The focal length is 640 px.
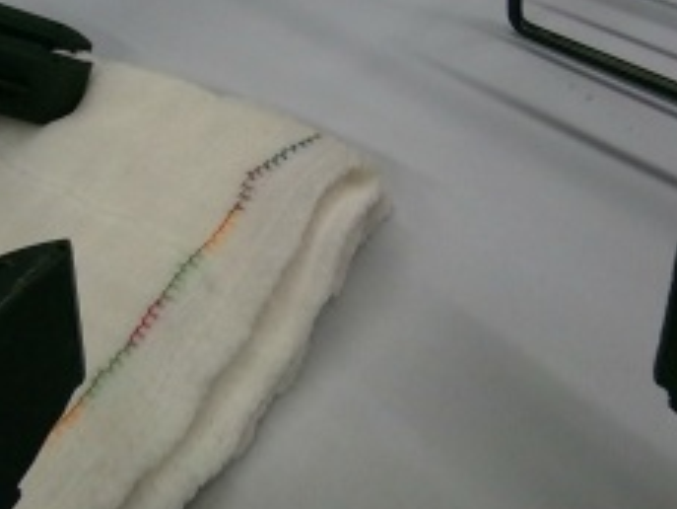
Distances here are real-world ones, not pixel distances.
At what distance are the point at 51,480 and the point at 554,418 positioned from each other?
107mm

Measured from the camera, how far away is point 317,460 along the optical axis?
14.4cm

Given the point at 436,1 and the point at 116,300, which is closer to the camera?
the point at 116,300

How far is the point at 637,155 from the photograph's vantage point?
0.552ft

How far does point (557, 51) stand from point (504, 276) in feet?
0.253

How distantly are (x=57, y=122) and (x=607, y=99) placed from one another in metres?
0.160

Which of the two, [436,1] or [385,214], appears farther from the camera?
[436,1]

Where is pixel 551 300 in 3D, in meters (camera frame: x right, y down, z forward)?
(0.050, 0.011, 0.153)

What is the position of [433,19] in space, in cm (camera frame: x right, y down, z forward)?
(3.1, -7.7, 20.7)

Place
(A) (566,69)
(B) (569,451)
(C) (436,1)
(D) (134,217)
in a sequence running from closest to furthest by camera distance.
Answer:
(B) (569,451) → (D) (134,217) → (A) (566,69) → (C) (436,1)

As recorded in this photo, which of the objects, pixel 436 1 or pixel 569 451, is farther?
pixel 436 1

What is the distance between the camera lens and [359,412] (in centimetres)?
14.8

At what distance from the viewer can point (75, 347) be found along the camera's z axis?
0.090m

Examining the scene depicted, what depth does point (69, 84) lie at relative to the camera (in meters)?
0.190

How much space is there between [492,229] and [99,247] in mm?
101

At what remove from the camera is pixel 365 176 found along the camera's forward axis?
163mm

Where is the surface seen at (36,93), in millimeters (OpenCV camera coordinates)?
(-91, -49, 187)

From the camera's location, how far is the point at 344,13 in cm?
21.7

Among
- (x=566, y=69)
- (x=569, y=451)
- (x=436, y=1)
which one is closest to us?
(x=569, y=451)

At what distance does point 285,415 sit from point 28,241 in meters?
0.085

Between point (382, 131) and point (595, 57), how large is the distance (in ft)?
0.210

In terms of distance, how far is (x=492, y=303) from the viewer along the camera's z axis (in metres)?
0.155

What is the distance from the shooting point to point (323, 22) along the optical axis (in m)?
0.216
